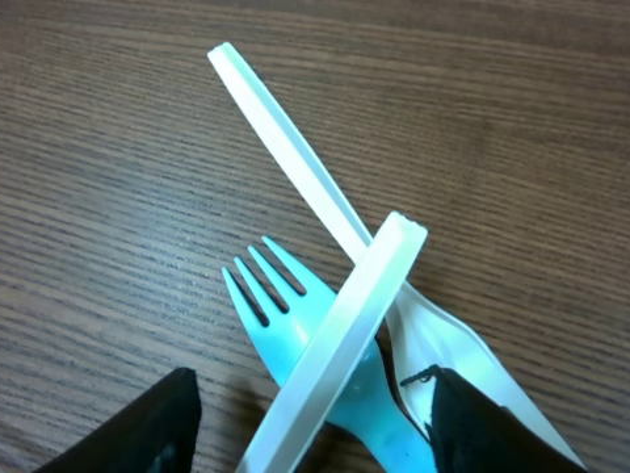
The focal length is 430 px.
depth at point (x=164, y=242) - 126mm
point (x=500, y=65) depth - 136mm
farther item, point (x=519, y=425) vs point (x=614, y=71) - point (x=614, y=71)
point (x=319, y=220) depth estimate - 125mm
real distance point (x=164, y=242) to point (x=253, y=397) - 52mm
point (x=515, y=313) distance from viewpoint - 114mm
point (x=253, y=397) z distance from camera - 112mm
